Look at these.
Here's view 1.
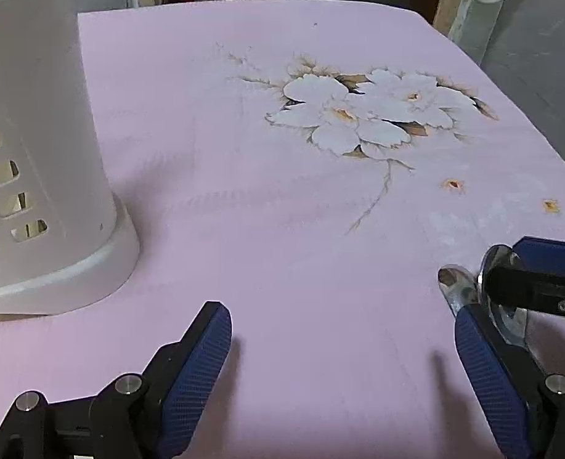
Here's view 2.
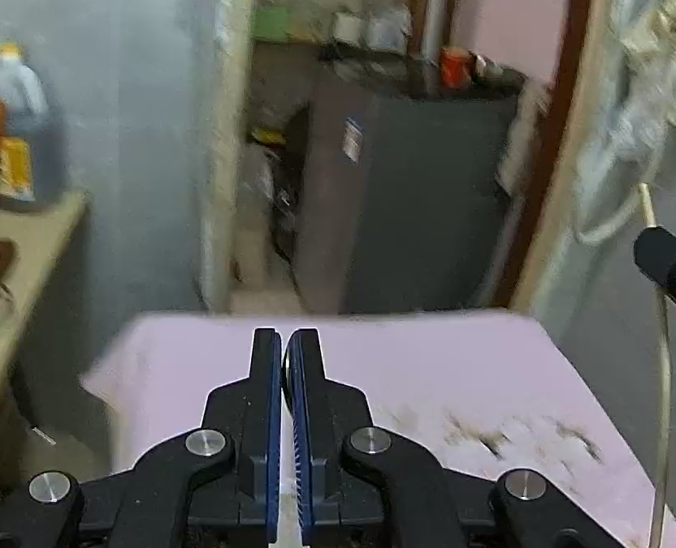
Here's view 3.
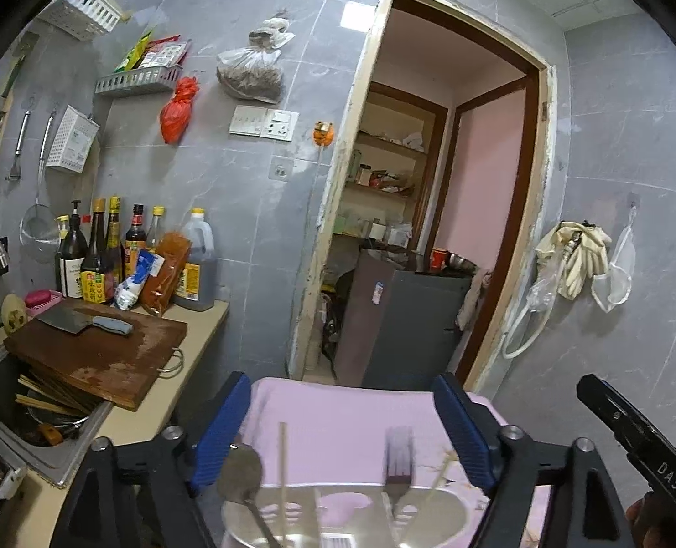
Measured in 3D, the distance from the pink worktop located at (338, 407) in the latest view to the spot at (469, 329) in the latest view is 1.055 meters.
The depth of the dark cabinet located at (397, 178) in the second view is 1.266 meters.
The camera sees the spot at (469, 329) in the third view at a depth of 1.262 meters.
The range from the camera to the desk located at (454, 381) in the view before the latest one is 0.521 meters.
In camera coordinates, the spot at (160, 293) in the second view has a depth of 0.886 meters.
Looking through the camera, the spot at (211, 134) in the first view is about 0.229 meters away.
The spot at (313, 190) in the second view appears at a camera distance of 1.610 meters.
